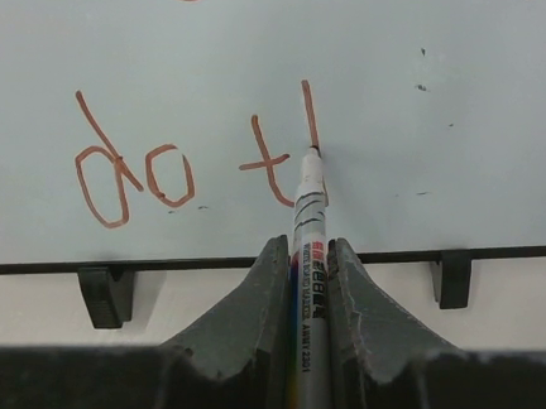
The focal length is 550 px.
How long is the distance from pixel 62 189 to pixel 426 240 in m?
0.153

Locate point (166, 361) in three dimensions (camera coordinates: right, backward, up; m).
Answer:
(-0.008, -0.041, -0.012)

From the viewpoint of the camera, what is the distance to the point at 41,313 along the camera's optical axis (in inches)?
10.68

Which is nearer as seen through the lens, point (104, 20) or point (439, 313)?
point (104, 20)

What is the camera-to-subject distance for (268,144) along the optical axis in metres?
0.212

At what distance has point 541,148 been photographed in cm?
19.8

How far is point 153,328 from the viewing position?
0.874 ft

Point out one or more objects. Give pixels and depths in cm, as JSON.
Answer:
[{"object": "silver marker", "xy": [310, 301], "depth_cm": 11.7}]

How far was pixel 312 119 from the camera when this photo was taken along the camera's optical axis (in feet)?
0.669

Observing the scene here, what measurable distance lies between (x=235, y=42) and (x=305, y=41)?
0.024 m

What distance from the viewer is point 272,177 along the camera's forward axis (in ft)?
0.721

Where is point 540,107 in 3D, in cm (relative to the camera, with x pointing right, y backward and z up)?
(9.7, -19.0, 3.5)

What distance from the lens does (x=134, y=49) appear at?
0.196 metres

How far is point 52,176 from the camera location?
22.9 cm

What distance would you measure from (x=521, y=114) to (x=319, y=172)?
7.7 cm

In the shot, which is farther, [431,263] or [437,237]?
[431,263]

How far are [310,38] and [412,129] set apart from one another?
0.051m
